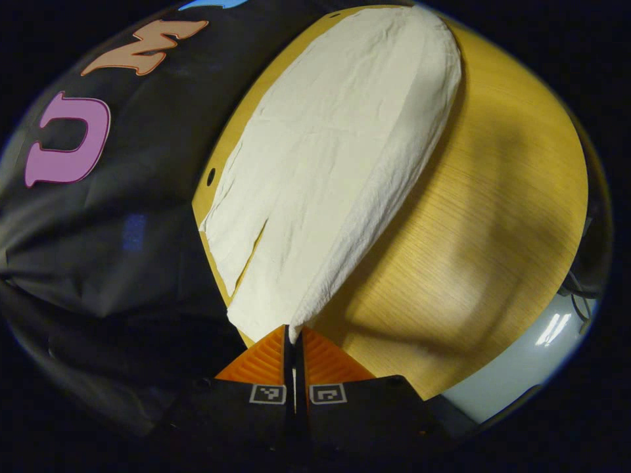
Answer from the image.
Query: What is the depth value of the spot at <424, 275>?
Result: 122 millimeters
Query: Which is at less depth: the spot at <438, 317> or the spot at <233, 89>?
Result: the spot at <438, 317>
Query: Work out which of the spot at <326, 86> and the spot at <131, 244> is closer to the camera.
Result: the spot at <326, 86>
Query: distance from camera to the spot at <285, 224>?
Result: 225 millimeters
Query: how far away is the spot at <171, 378> from the camera in this shot
Result: 320 millimeters
Query: How far are the spot at <326, 86> and the spot at <285, 224> from each other?
Result: 227 millimeters
Query: Checking: how far is the spot at <131, 244> from the spot at <171, 378>?
Result: 462 millimeters
